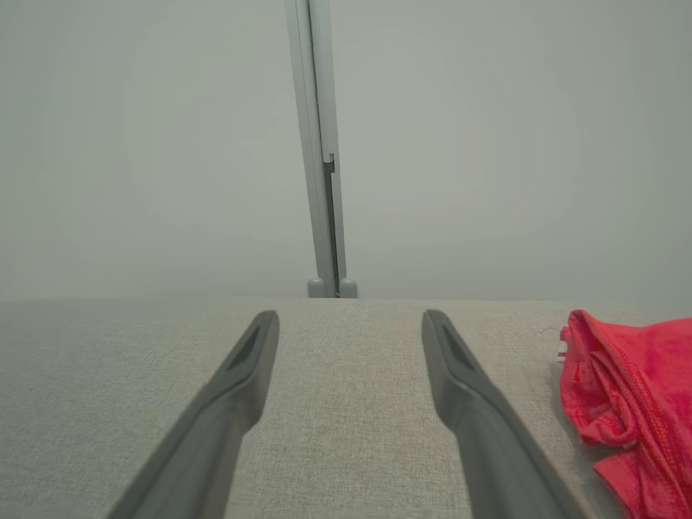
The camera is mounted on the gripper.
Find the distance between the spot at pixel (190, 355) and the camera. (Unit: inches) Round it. Somewhere near 14 in.
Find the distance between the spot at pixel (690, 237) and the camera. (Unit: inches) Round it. Somewhere near 26 in.
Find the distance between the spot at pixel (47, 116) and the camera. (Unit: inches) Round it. Somewhere near 30 in.
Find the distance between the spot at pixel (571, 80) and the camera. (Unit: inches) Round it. Somewhere near 24 in.
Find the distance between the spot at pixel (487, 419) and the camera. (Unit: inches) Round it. Somewhere near 3 in.
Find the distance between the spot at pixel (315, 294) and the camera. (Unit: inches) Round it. Somewhere near 33 in.
